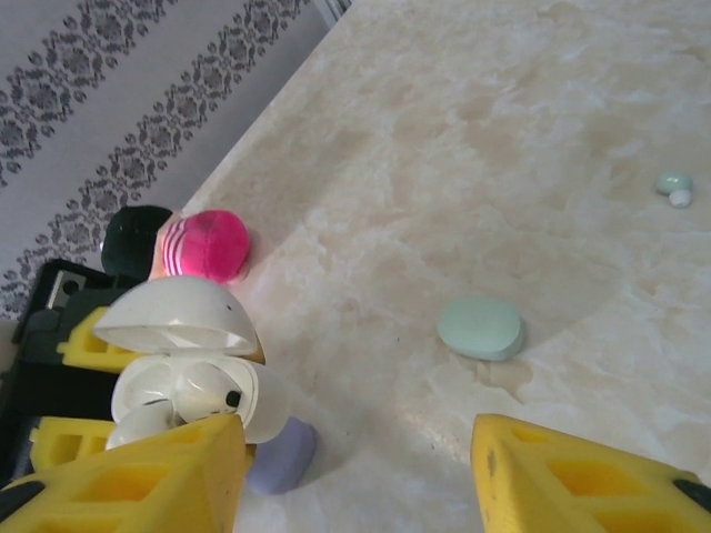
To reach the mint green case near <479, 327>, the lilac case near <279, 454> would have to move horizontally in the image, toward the right.
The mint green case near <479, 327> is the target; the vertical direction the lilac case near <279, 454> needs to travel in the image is up.
